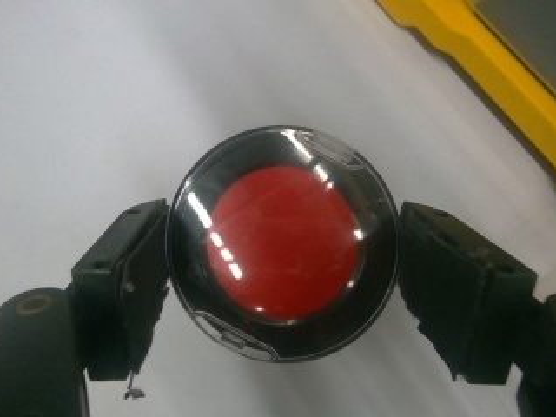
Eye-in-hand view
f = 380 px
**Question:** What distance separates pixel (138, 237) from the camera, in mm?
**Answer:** Roughly 75 mm from the viewpoint.

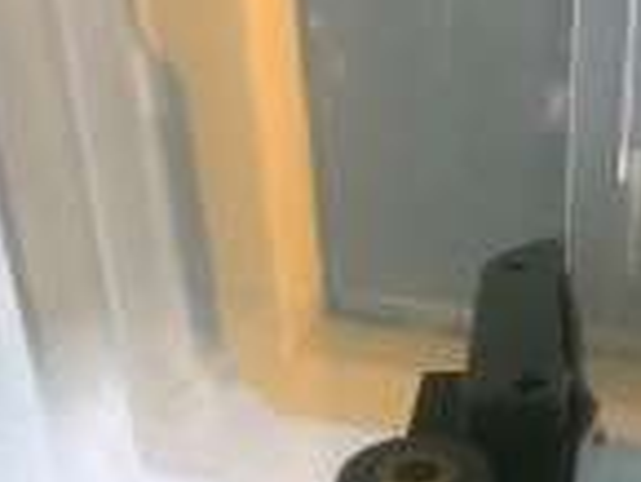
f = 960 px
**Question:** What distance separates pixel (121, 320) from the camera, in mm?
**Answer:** Roughly 186 mm from the viewpoint.

